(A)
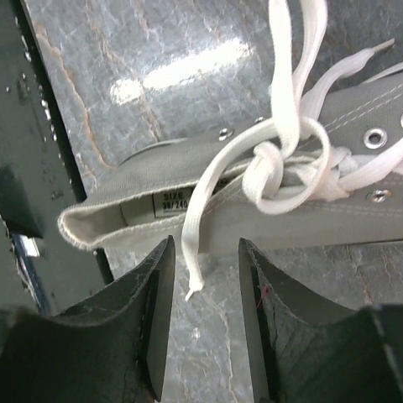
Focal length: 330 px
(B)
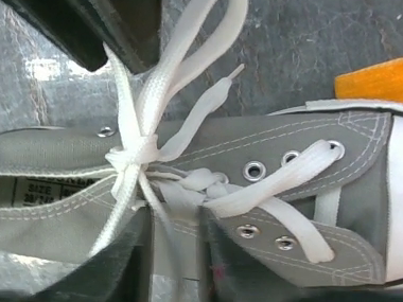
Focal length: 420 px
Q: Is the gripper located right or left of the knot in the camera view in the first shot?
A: left
